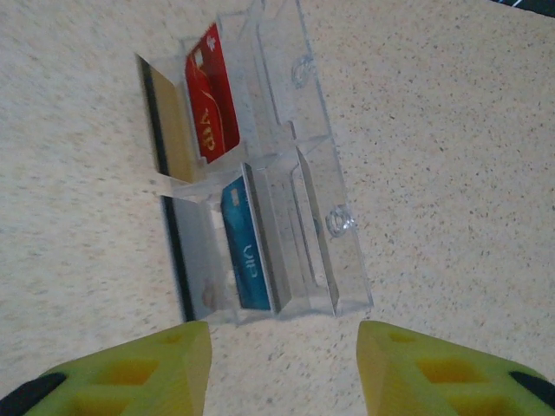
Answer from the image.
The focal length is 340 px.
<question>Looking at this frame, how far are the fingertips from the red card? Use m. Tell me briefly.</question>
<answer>0.182 m, roughly.</answer>
